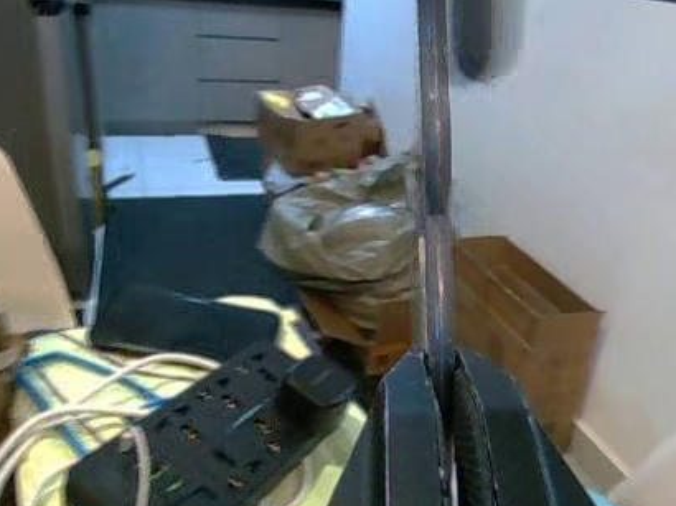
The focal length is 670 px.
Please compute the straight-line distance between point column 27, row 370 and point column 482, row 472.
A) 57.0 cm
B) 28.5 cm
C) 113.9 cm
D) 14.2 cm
A
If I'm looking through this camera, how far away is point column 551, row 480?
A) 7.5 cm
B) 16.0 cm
A
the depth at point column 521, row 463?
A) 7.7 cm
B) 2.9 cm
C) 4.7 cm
A
